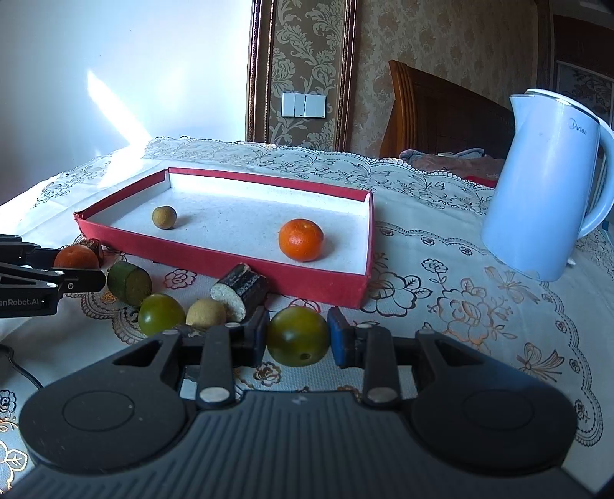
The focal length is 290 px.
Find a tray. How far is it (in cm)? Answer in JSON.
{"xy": [231, 215], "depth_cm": 34.9}
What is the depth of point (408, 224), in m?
0.362
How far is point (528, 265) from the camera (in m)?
0.274
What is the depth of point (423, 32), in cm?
103.7
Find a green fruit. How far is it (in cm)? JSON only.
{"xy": [297, 336], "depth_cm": 12.0}
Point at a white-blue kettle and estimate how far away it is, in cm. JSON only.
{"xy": [533, 222], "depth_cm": 26.2}
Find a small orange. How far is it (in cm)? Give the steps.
Location: (301, 238)
Edges: (278, 235), (322, 244)
Size in pixels = sqrt((322 - 278)^2 + (244 - 235)^2) = 45 px
Real size ≈ 4.1 cm
Depth = focal length * real size / size in pixels = 290 * 4.1 / 45 = 26.4 cm
